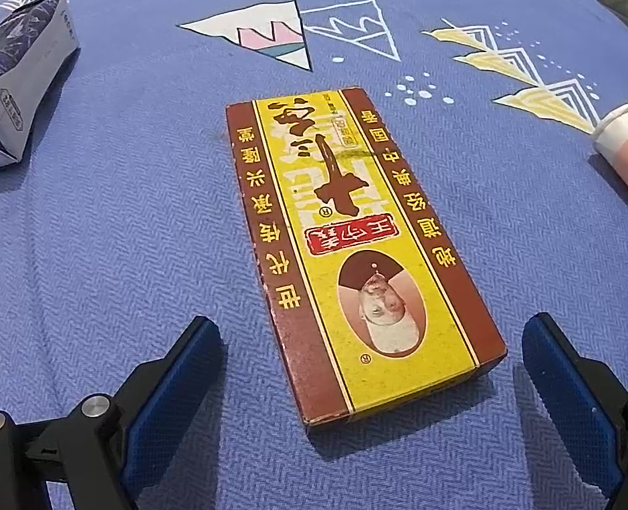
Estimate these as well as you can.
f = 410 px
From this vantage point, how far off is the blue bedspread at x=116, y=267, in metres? About 0.143 m.
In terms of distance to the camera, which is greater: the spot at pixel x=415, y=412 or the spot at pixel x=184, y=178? The spot at pixel x=184, y=178.
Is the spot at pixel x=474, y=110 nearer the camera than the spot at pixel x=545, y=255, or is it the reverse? The spot at pixel x=545, y=255.
